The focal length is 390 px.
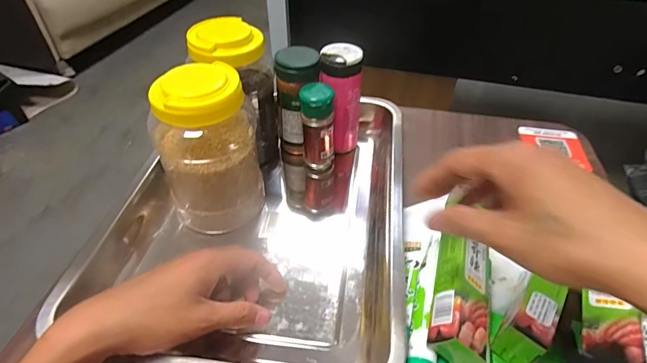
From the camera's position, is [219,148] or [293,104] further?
[293,104]

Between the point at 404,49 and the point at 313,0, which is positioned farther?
the point at 404,49

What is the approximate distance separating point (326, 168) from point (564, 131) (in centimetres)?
36.0

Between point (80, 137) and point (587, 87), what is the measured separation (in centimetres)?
174.6

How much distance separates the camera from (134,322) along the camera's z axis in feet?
0.856

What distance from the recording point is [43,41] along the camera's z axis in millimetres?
1689

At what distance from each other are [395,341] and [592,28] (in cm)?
111.7

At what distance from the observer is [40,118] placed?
5.124ft

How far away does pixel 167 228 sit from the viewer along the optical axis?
43.4 cm

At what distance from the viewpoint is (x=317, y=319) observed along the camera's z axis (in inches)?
14.00

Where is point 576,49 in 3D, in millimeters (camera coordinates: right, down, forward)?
(694, -364, 1071)

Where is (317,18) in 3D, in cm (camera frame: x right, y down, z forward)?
(-1.9, -48.8, 116.4)

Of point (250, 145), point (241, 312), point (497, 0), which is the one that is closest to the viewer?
point (241, 312)

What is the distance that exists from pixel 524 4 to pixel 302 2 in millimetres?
633

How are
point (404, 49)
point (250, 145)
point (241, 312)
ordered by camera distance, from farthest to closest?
point (404, 49) > point (250, 145) > point (241, 312)

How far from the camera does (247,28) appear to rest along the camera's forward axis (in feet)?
1.422

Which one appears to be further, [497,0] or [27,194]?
[27,194]

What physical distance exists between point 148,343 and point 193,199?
16.9 cm

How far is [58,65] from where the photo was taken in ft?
5.805

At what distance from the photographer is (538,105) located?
1.170 m

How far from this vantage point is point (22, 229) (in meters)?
1.257

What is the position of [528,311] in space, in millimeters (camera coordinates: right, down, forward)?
(162, 103, 309)
